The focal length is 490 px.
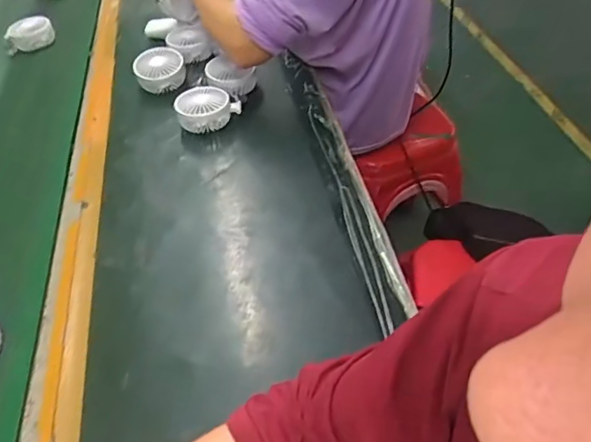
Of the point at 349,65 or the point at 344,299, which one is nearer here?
the point at 344,299

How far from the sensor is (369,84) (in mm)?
941

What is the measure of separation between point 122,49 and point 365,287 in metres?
0.780

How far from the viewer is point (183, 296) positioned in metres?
0.602

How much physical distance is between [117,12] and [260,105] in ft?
1.713

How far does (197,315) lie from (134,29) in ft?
2.417

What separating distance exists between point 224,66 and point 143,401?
553 mm

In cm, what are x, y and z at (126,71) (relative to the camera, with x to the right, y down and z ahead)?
(-33.6, -29.7, 97.8)

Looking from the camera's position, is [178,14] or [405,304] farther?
[178,14]

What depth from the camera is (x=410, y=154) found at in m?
1.102

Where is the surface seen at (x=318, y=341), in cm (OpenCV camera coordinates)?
(2.6, 13.8, 56.2)

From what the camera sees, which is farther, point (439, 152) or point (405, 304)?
point (439, 152)

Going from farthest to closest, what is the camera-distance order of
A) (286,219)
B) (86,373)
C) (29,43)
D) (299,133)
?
(29,43) → (299,133) → (286,219) → (86,373)

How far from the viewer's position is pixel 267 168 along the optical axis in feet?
2.407

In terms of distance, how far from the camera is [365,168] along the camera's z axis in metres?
1.079

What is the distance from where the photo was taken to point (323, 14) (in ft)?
2.399

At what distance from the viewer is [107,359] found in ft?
1.786

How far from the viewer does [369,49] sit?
33.79 inches

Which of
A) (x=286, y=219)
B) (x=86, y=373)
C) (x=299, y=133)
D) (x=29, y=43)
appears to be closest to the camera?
(x=86, y=373)

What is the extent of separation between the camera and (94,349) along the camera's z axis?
0.547 metres

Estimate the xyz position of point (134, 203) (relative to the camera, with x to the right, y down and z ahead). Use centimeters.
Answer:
(-23.0, -2.6, 70.4)

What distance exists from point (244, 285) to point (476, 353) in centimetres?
38.4

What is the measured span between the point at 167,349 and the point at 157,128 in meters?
0.402
